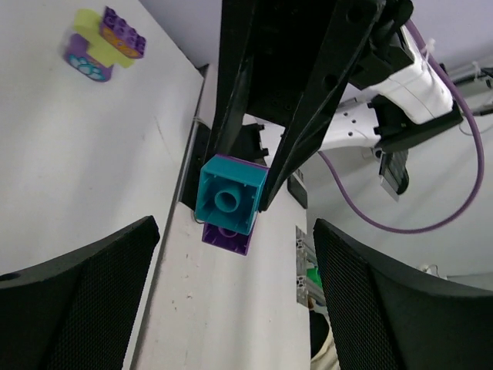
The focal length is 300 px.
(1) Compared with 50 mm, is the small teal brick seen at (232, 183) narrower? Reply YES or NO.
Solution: YES
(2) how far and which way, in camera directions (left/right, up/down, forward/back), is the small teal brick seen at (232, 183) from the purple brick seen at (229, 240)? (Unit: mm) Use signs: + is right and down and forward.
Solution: +3, -35, -34
